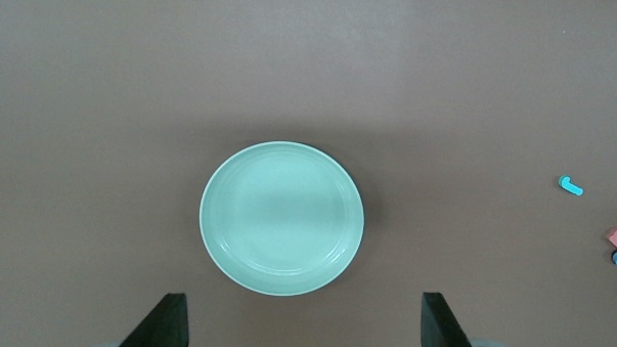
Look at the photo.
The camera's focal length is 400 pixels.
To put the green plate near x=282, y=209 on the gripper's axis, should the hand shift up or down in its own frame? down
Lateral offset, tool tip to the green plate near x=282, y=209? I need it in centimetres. left by 5.0
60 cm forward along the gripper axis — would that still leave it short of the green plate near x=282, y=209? no
